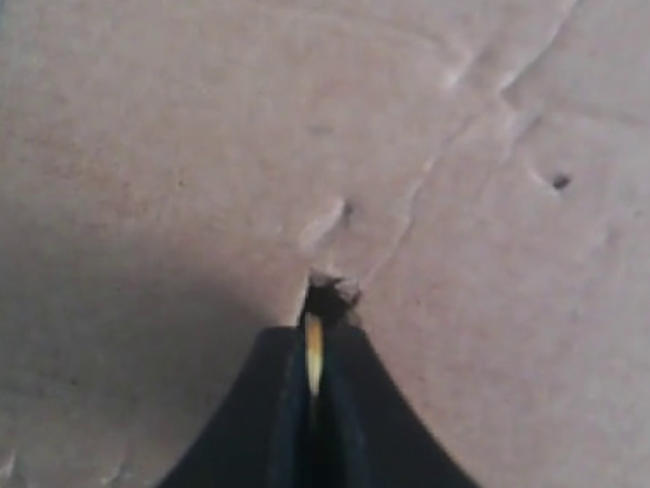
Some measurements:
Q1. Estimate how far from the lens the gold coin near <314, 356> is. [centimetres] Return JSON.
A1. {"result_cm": 10.8}

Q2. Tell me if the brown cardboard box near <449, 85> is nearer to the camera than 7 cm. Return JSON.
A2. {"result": false}

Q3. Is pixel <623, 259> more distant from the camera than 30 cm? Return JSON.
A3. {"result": false}

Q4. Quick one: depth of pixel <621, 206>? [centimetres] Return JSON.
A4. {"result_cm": 12.6}

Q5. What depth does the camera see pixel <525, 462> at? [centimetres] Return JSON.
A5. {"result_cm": 13.6}

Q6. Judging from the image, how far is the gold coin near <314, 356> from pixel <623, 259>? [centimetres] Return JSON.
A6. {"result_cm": 5.0}

